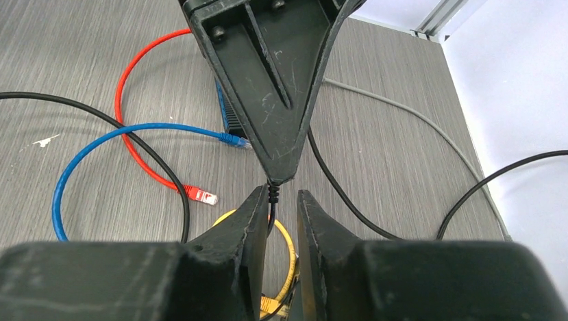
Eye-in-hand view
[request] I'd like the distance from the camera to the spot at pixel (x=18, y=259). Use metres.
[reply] 0.034 metres.
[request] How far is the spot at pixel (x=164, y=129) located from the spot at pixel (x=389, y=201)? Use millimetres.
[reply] 304 millimetres.
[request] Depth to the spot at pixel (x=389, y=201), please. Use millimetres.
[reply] 403 millimetres.
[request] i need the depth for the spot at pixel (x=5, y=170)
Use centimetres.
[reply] 28.6 centimetres.
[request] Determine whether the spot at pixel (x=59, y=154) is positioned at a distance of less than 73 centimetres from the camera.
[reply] Yep.
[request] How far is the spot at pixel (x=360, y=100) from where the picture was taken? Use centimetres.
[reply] 46.9 centimetres.
